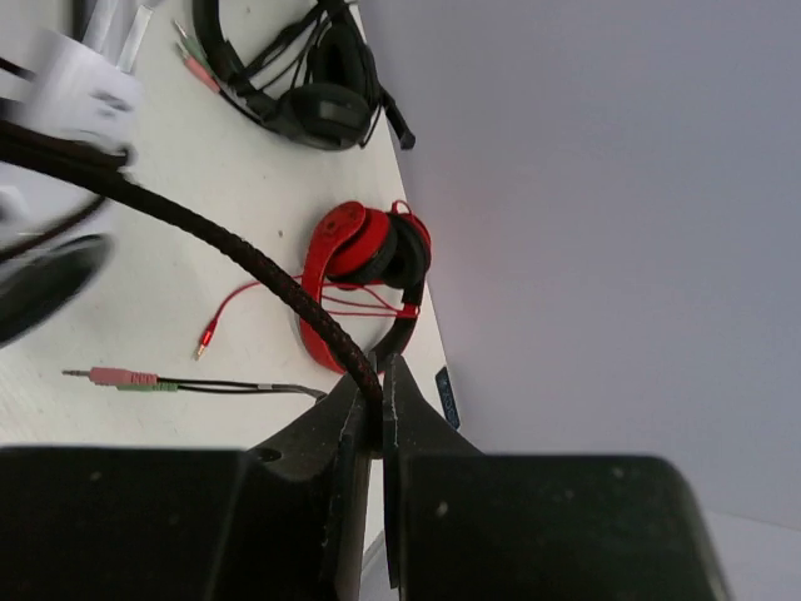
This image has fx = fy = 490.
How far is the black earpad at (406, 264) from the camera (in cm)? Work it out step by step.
Actual span ≈ 7.4 cm
Edges: (404, 288), (410, 223)
Span in pixels = sqrt((410 - 404)^2 + (288 - 223)^2) = 65 px
Depth = focal length * actual span / span in pixels = 490 * 7.4 / 65 = 55.8 cm
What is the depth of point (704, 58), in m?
0.418
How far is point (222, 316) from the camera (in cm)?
43.4
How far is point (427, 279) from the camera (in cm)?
69.1
